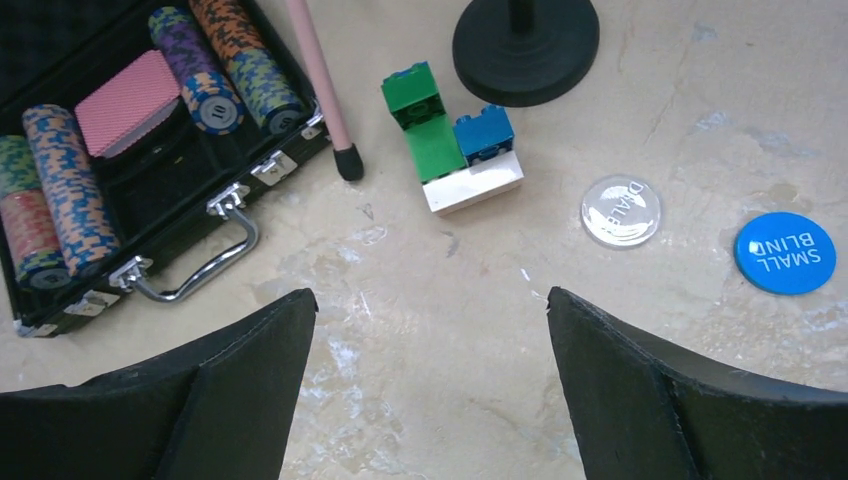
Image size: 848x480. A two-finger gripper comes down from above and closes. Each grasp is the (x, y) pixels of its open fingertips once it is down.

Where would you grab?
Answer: [[389, 147], [528, 139]]

